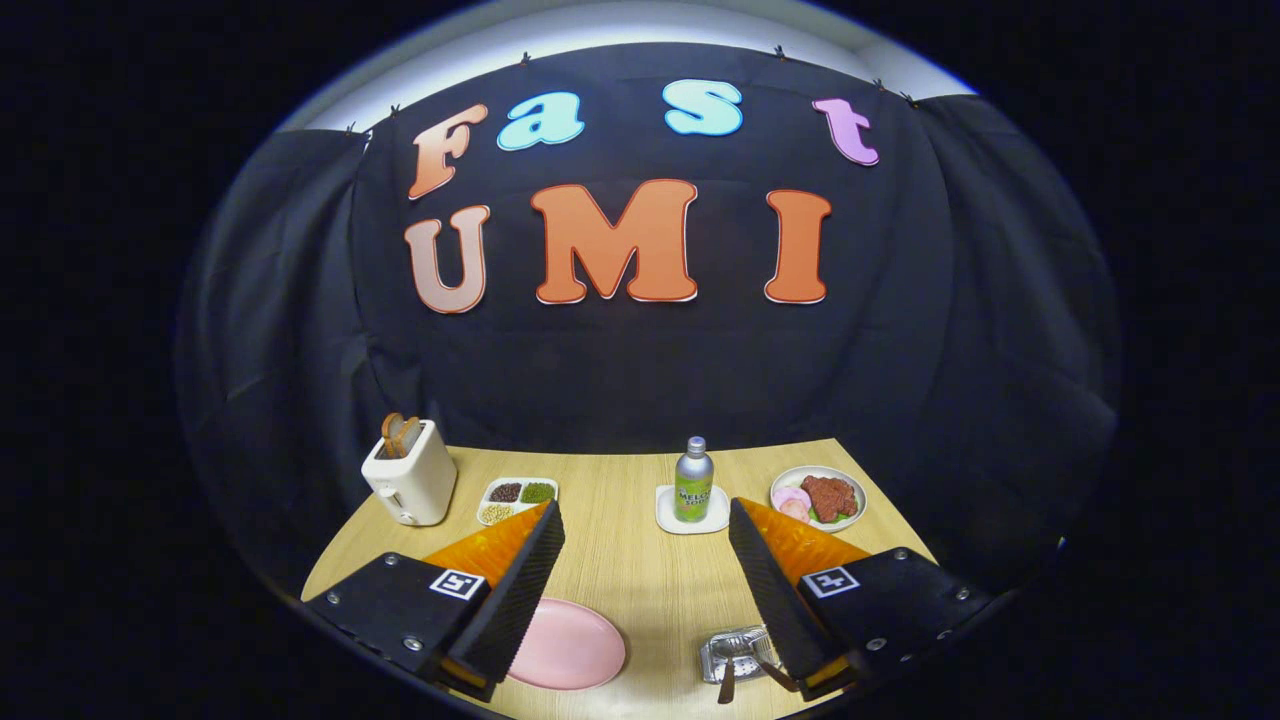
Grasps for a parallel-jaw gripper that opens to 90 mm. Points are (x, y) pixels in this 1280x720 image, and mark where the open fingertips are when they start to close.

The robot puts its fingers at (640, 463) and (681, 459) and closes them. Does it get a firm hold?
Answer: No

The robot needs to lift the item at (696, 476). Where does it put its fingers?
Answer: [[675, 457], [715, 453]]

